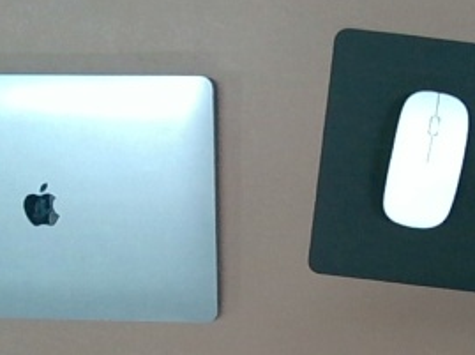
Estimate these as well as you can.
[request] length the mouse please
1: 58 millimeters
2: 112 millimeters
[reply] 2
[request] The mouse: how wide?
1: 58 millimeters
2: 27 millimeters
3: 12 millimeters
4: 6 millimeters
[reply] 1
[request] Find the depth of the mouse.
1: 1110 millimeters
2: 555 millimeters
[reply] 2
